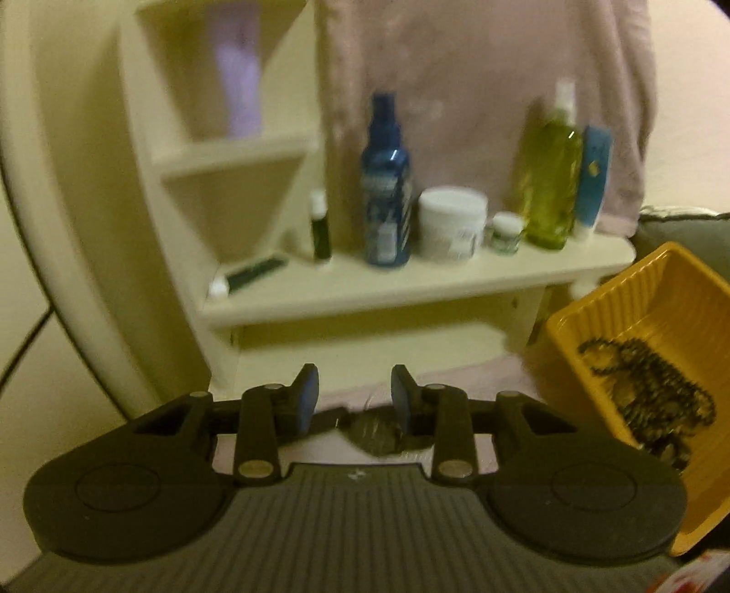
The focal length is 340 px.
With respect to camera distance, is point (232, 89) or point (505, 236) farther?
point (505, 236)

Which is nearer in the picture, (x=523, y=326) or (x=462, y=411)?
(x=462, y=411)

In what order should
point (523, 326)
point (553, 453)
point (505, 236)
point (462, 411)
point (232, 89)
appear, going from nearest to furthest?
point (553, 453) → point (462, 411) → point (232, 89) → point (505, 236) → point (523, 326)

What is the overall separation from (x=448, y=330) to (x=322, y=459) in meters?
0.20

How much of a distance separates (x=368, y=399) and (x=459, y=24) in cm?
34.6

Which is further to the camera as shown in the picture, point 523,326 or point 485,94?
point 523,326

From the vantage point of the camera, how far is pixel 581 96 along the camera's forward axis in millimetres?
261

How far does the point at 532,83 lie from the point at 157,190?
1.107ft

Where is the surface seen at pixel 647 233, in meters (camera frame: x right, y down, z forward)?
(0.407, -0.079, 0.343)

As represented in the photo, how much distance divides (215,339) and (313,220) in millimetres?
138

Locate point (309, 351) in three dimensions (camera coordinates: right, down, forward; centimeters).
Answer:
(-5.1, 6.6, 36.1)

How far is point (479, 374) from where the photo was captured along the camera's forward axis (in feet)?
1.01

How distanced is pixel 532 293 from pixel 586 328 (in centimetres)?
7.1

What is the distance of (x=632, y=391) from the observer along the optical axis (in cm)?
24.2

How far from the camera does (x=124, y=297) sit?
345mm

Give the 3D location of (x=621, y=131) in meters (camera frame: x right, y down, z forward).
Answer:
(0.312, -0.187, 0.279)

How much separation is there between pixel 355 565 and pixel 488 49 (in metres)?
0.34

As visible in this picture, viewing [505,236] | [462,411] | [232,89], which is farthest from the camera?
[505,236]

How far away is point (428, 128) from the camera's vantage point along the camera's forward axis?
274mm

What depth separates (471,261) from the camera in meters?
0.29

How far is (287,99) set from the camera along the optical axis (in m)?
0.26

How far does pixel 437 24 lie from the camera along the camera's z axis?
22.0 centimetres

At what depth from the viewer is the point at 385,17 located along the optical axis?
8.45 inches
